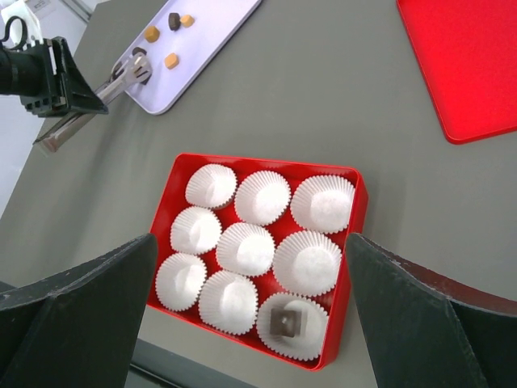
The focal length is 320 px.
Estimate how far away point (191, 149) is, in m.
0.51
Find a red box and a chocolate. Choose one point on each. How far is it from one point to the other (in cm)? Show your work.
Red box: pixel (266, 162), depth ≈ 38.2 cm
Chocolate: pixel (170, 60), depth ≈ 59.2 cm
Gap across the image ≈ 27.8 cm
Depth gap = 59.2 − 38.2 = 21.0 cm
Total distance = √(gap across the image² + depth gap²) = √(27.8² + 21.0²) = 34.8 cm
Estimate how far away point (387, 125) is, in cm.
38.7
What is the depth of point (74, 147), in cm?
64.6
